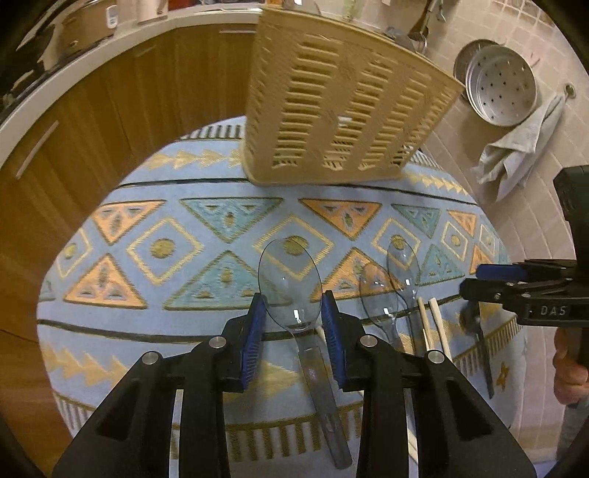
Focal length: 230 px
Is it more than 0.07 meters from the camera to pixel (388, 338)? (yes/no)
Yes.
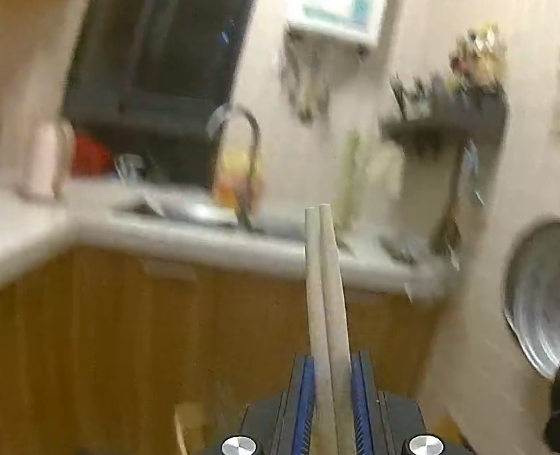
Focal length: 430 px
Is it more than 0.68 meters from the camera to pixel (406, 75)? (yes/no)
Yes.
